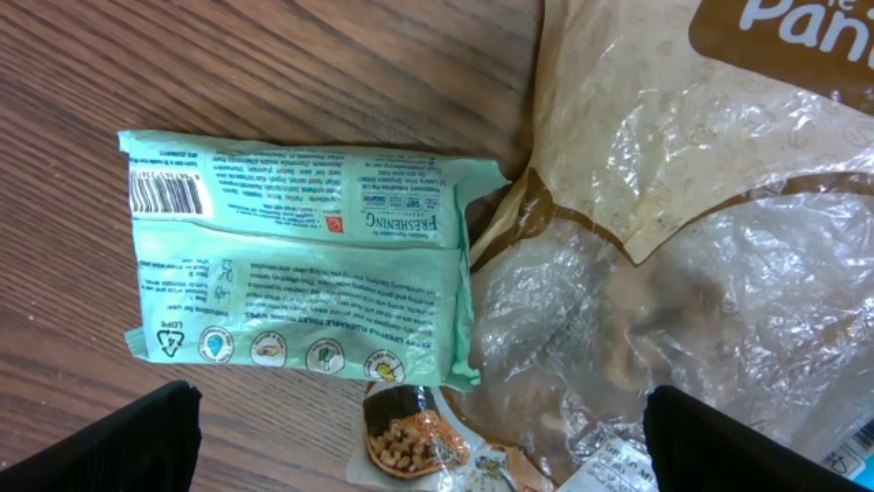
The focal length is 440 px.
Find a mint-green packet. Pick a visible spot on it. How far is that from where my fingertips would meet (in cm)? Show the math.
Where the fingertips would meet: pixel (432, 406), depth ~ 9.5 cm
Mint-green packet: pixel (302, 245), depth ~ 13.3 cm
Forward = object depth - fingertip depth = 13.3 - 9.5 = 3.8 cm
Right of the fingertips ~ -3.9 cm
Down from the fingertips ~ -3.4 cm
Straight-line distance = sqrt(forward**2 + right**2 + down**2) = sqrt(3.8**2 + (-3.9)**2 + (-3.4)**2) = 6.4 cm
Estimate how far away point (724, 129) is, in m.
0.102
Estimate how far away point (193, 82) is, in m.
0.147
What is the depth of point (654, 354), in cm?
12.2
